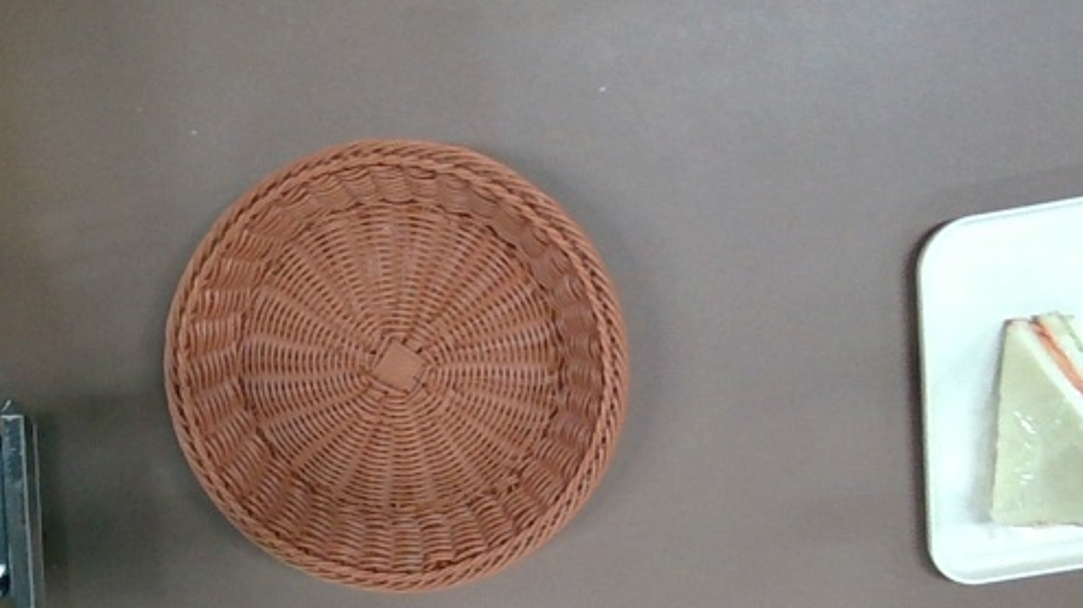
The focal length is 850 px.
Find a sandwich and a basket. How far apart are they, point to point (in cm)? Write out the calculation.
Sandwich: pixel (1062, 458), depth ≈ 59.2 cm
Basket: pixel (399, 357), depth ≈ 57.5 cm
Offset in the image plane ≈ 47.0 cm
Depth offset = 59.2 − 57.5 = 1.7 cm
Total distance = √(offset in the image plane² + depth offset²) = √(47.0² + 1.7²) = 47.0 cm
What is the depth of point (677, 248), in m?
0.568
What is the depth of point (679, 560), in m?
0.622
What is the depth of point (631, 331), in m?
0.582
